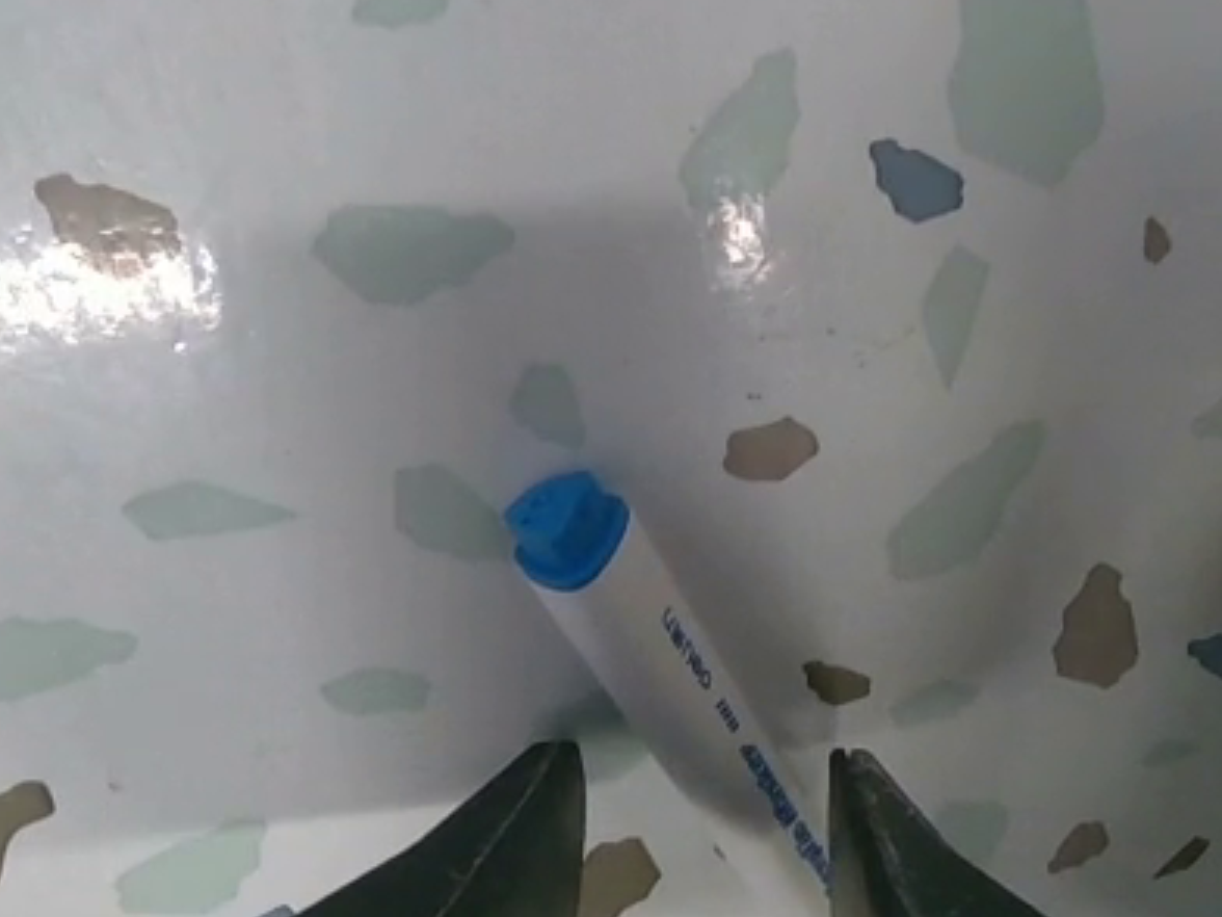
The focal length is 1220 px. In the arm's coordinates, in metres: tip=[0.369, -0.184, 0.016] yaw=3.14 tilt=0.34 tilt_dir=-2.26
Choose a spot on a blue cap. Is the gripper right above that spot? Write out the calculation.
Blue cap: pixel (565, 522)
Where the gripper would land: (700, 765)
Error right in the image ≈ -0.013 m
Error up in the image ≈ 0.038 m
Image right, in the arm's axes = (cos(yaw), sin(yaw)) = (cos(3.14), sin(3.14)) = (-1.000, 0.002)
Image up, in the arm's axes = (-sin(yaw), cos(yaw)) = (-0.002, -1.000)
Move = error right × image right + error up × image up = -0.013 × (-1.000, 0.002) + 0.038 × (-0.002, -1.000) = (0.013, -0.038) m
Goal = tip + move = (0.369, -0.184) + (0.013, -0.038) = (0.382, -0.222) m
Length of the move = √(0.013² + (-0.038)²) = 0.040 m
Lined up (within 0.02 m)? 0.040 ≥ 0.02, so no
